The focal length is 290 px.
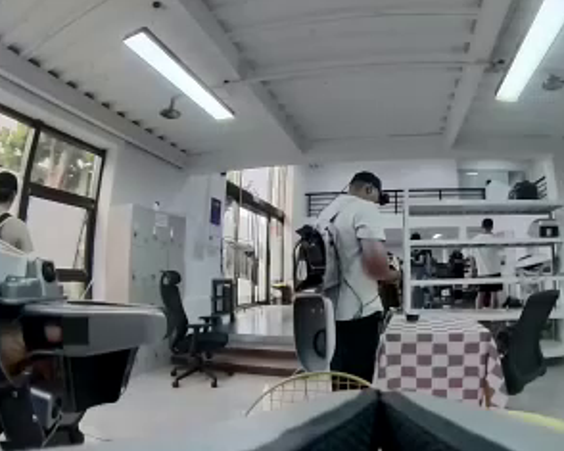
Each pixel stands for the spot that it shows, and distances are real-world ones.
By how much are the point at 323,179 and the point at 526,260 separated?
3.59 metres

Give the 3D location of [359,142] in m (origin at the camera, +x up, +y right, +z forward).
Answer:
(1.137, 1.008, 3.790)

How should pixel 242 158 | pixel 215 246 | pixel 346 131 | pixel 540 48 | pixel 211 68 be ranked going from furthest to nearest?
1. pixel 215 246
2. pixel 242 158
3. pixel 346 131
4. pixel 211 68
5. pixel 540 48

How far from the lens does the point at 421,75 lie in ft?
7.86

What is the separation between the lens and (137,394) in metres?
2.65

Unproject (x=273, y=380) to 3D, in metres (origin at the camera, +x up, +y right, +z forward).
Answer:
(-1.658, -0.162, 2.949)

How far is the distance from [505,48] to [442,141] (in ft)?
5.47

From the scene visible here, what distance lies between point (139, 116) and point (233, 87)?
57.53 inches

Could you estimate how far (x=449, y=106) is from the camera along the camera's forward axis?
108.35 inches

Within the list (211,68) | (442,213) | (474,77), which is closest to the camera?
(474,77)

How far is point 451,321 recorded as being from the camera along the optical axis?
163.6 cm

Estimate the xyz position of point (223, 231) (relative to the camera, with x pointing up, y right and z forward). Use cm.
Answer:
(-10.4, -112.5, 577.9)

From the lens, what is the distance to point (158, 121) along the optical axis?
149.79 inches

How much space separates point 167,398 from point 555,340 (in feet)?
14.79

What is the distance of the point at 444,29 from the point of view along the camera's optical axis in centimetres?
179.9

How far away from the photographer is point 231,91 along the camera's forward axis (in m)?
3.07

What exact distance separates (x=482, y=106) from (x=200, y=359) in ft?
14.19

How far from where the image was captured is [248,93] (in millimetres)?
2874

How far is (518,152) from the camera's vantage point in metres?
2.92

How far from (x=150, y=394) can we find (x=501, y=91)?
419.5 centimetres

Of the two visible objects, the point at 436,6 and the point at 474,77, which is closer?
the point at 436,6

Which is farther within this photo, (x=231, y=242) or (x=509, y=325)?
(x=231, y=242)

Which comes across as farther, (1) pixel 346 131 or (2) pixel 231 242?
(2) pixel 231 242
